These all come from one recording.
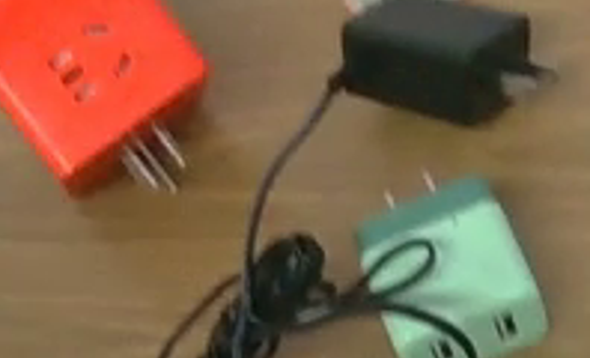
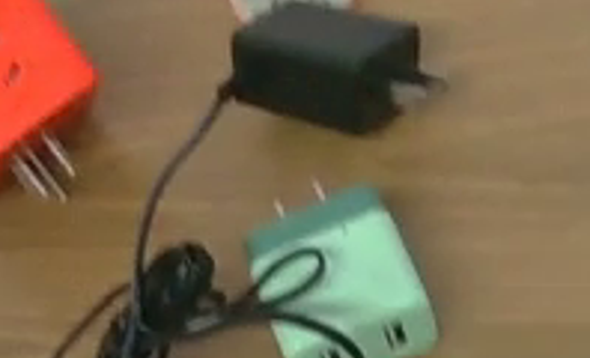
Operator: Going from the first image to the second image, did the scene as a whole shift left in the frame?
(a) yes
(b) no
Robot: a
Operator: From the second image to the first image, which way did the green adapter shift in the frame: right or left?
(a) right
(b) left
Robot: a
